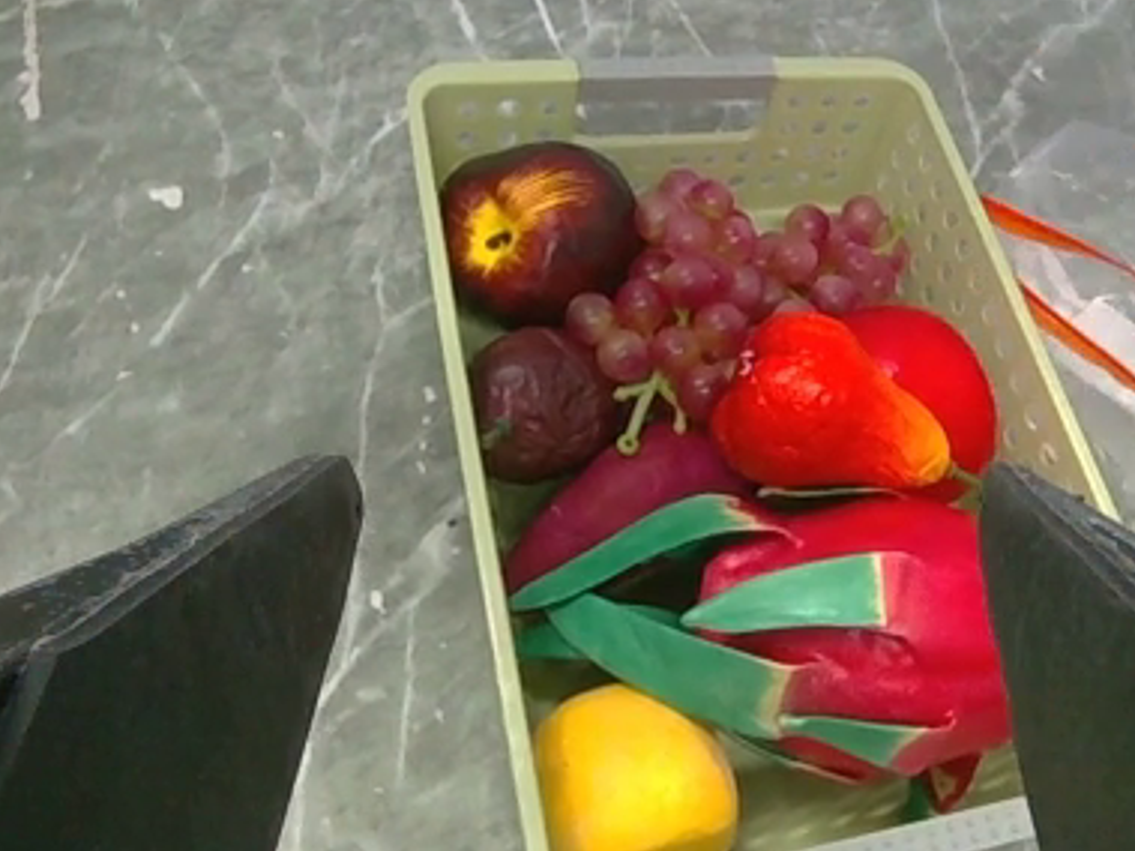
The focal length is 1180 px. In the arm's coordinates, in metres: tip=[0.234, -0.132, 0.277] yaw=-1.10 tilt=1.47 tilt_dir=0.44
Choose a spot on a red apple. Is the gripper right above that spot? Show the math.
Red apple: at (537, 214)
Going straight down, the gripper lands at: (531, 808)
Offset right in the image ≈ -0.016 m
Offset up in the image ≈ 0.199 m
Image right, in the arm's axes = (cos(yaw), sin(yaw)) = (cos(-1.10), sin(-1.10)) = (0.454, -0.891)
Image up, in the arm's axes = (-sin(yaw), cos(yaw)) = (0.891, 0.454)
Move = offset right × image right + offset up × image up = -0.016 × (0.454, -0.891) + 0.199 × (0.891, 0.454) = (0.170, 0.105) m
Target = tip + move = (0.234, -0.132) + (0.170, 0.105) = (0.404, -0.027) m
Length of the move = √(0.170² + 0.105²) = 0.200 m
Lined up (within 0.02 m)? 0.200 ≥ 0.02, so no
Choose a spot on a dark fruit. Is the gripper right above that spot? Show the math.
Dark fruit: at (543, 397)
Going straight down, the gripper lands at: (531, 808)
Offset right in the image ≈ -0.006 m
Offset up in the image ≈ 0.134 m
Image right, in the arm's axes = (cos(yaw), sin(yaw)) = (cos(-1.10), sin(-1.10)) = (0.454, -0.891)
Image up, in the arm's axes = (-sin(yaw), cos(yaw)) = (0.891, 0.454)
Move = offset right × image right + offset up × image up = -0.006 × (0.454, -0.891) + 0.134 × (0.891, 0.454) = (0.117, 0.066) m
Target = tip + move = (0.234, -0.132) + (0.117, 0.066) = (0.351, -0.066) m
Length of the move = √(0.117² + 0.066²) = 0.134 m
Lined up (within 0.02 m)? 0.134 ≥ 0.02, so no
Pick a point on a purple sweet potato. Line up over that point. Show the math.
Purple sweet potato: at (624, 486)
Going straight down, the gripper lands at: (531, 808)
Offset right in the image ≈ 0.025 m
Offset up in the image ≈ 0.111 m
Image right, in the arm's axes = (cos(yaw), sin(yaw)) = (cos(-1.10), sin(-1.10)) = (0.454, -0.891)
Image up, in the arm's axes = (-sin(yaw), cos(yaw)) = (0.891, 0.454)
Move = offset right × image right + offset up × image up = 0.025 × (0.454, -0.891) + 0.111 × (0.891, 0.454) = (0.110, 0.028) m
Target = tip + move = (0.234, -0.132) + (0.110, 0.028) = (0.344, -0.104) m
Length of the move = √(0.110² + 0.028²) = 0.114 m
Lined up already (within 0.02 m)? 0.114 ≥ 0.02, so no
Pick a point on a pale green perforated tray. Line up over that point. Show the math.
Pale green perforated tray: at (795, 133)
Going straight down, the gripper lands at: (531, 808)
Offset right in the image ≈ 0.086 m
Offset up in the image ≈ 0.279 m
Image right, in the arm's axes = (cos(yaw), sin(yaw)) = (cos(-1.10), sin(-1.10)) = (0.454, -0.891)
Image up, in the arm's axes = (-sin(yaw), cos(yaw)) = (0.891, 0.454)
Move = offset right × image right + offset up × image up = 0.086 × (0.454, -0.891) + 0.279 × (0.891, 0.454) = (0.288, 0.050) m
Target = tip + move = (0.234, -0.132) + (0.288, 0.050) = (0.522, -0.082) m
Length of the move = √(0.288² + 0.050²) = 0.292 m
Lined up already (within 0.02 m)? 0.292 ≥ 0.02, so no
